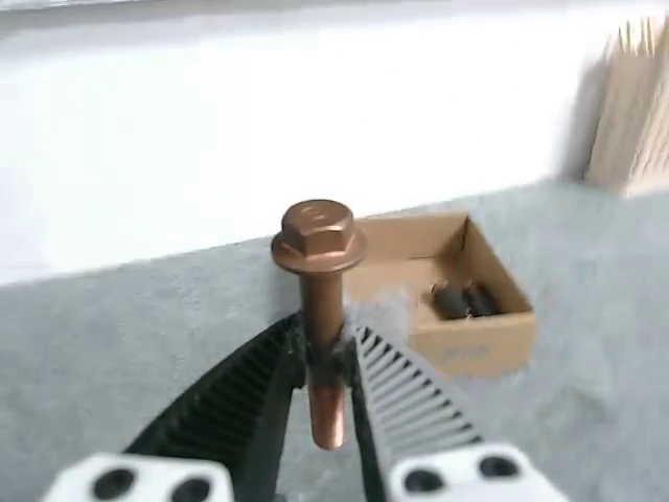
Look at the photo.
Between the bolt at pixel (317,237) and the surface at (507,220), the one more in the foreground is the bolt at pixel (317,237).
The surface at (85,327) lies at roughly 39.6 cm from the camera.
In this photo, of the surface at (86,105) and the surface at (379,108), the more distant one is the surface at (379,108).
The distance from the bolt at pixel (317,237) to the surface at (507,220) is 48.0 cm.
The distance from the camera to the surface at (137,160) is 42.7 cm.
